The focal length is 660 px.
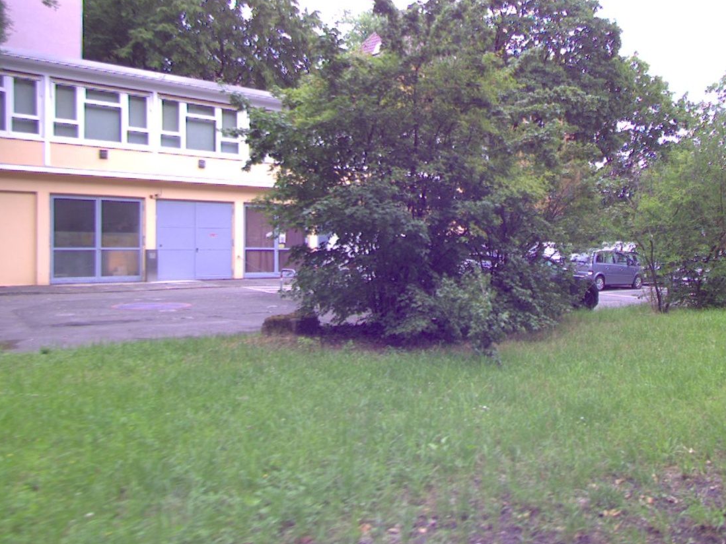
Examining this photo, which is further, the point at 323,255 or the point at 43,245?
the point at 43,245

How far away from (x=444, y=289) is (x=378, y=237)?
4.53ft

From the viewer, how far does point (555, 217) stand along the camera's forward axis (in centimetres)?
1253

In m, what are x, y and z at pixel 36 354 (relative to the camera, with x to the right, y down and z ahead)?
(-4.24, 1.03, 9.01)

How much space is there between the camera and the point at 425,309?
30.7 ft

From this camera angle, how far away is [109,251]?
25.7 m

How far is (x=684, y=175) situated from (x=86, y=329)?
40.4ft

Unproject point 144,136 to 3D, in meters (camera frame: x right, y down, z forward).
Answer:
(-8.38, -5.05, 25.99)

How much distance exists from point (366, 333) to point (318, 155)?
9.13ft

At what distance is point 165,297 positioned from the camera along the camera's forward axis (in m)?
20.4

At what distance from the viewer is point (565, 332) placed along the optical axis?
9980 millimetres

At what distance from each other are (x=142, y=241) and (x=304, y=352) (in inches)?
760

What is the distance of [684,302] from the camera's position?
49.1 feet

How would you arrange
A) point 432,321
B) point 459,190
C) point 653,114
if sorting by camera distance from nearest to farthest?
point 432,321, point 459,190, point 653,114

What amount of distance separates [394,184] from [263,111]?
7.48 feet

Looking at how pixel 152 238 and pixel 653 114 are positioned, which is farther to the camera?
pixel 653 114

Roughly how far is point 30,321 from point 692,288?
14870 millimetres

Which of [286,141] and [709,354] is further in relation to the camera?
[286,141]

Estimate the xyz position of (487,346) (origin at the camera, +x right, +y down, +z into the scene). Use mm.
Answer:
(1556, 895, 8065)

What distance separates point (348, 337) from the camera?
10120 mm

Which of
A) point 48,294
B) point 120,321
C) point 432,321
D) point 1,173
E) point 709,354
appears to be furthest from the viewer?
point 1,173

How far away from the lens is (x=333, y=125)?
31.9 ft

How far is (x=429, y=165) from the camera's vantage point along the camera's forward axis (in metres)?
9.19
